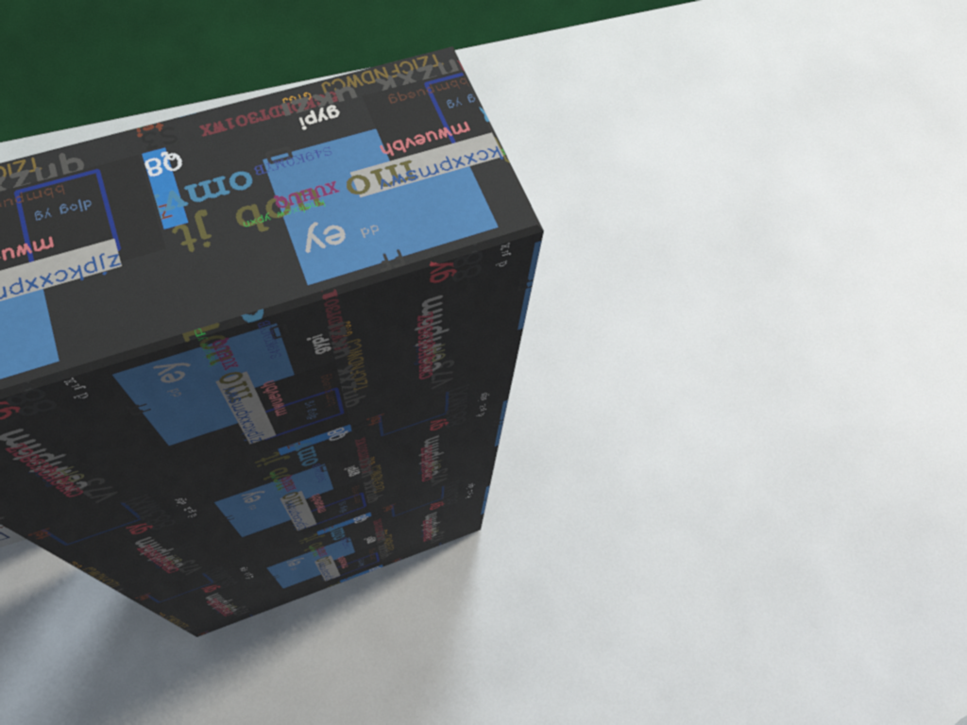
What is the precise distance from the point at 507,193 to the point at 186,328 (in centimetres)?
4.6

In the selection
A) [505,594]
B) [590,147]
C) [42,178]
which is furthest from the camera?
[590,147]

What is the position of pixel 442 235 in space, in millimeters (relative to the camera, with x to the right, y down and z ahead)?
(-5, -17, 118)

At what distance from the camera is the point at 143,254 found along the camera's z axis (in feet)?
0.374

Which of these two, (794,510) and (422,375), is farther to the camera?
(794,510)

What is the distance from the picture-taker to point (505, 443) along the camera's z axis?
11.07 inches

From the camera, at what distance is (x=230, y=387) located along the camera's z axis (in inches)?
4.93

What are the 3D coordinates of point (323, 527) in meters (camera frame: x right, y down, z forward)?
(-0.037, 0.038, 0.203)

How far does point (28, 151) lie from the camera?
31.8 cm

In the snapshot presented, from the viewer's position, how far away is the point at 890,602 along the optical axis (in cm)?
26.6

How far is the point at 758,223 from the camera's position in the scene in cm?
32.3

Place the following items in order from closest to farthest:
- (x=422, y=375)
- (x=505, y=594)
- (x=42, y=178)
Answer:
(x=42, y=178) < (x=422, y=375) < (x=505, y=594)

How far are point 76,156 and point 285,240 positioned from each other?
0.104 ft

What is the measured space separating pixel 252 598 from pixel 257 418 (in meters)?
0.116

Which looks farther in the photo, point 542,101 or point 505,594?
point 542,101

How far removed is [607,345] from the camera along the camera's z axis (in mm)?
298

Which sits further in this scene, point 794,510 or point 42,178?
point 794,510

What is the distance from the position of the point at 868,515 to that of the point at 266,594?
18.5cm

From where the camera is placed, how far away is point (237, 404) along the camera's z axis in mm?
131

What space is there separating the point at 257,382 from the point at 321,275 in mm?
22

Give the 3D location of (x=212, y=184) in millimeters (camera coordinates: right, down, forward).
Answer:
(-37, -24, 119)

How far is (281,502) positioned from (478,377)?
0.051 meters

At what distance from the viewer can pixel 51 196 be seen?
0.383 ft
